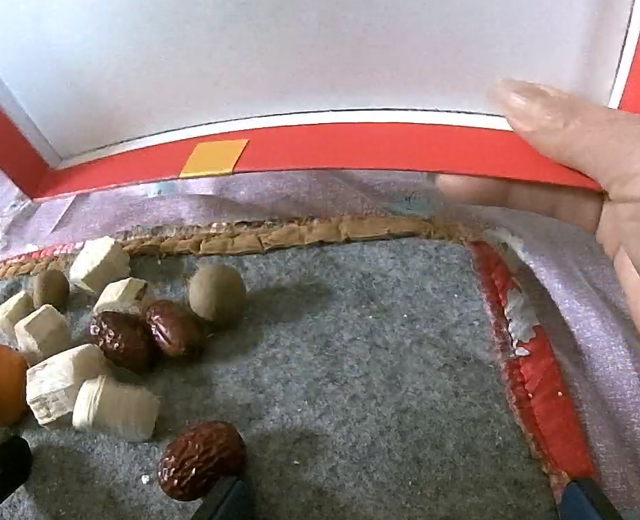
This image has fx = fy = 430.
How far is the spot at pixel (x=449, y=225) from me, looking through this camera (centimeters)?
about 17.7 cm

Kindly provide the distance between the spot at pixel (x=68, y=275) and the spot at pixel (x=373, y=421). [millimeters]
about 185 mm

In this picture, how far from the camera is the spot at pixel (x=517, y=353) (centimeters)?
about 12.8 cm

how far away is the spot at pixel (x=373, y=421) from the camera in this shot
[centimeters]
about 12.0 cm

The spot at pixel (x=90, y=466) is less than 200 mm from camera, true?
yes

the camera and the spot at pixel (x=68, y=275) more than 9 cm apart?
yes

